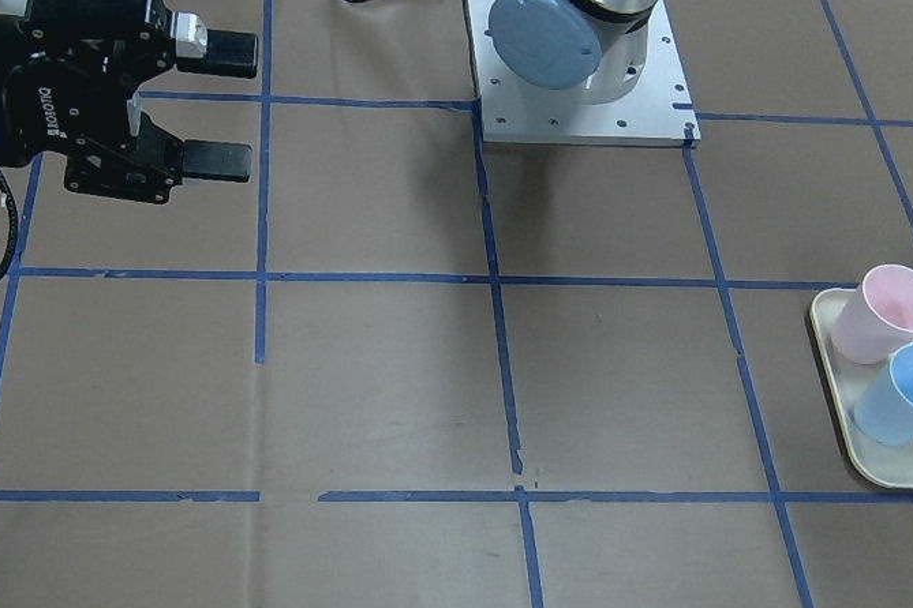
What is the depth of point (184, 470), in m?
0.860
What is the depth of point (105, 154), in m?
0.507
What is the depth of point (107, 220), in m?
0.995
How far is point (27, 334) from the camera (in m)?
0.922
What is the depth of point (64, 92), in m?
0.467
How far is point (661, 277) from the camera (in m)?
0.991
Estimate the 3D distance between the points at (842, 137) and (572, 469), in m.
0.559
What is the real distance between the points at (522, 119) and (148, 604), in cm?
66.8
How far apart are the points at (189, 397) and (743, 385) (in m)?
0.542
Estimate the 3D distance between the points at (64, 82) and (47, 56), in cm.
1.5
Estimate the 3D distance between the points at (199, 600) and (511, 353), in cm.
38.0
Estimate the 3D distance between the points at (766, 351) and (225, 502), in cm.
55.4
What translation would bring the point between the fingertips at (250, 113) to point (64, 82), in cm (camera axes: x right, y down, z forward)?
-8.6, -0.5, -3.9
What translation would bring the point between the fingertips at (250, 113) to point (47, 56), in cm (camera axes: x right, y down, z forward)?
-9.2, -1.4, -5.0
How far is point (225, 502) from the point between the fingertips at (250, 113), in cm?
43.5
